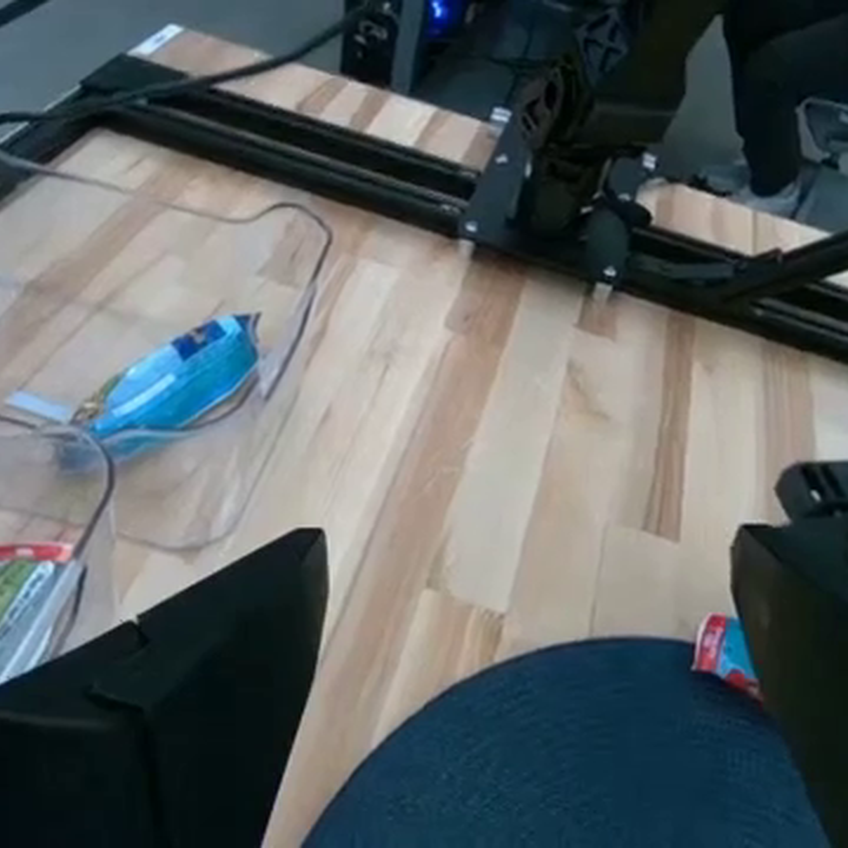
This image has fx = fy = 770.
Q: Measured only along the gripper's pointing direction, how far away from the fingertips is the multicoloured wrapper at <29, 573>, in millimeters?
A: About 189 mm.
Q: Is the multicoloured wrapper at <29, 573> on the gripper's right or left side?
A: Left.
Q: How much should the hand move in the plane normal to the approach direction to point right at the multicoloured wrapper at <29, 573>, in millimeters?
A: 200 mm left, 114 mm down.
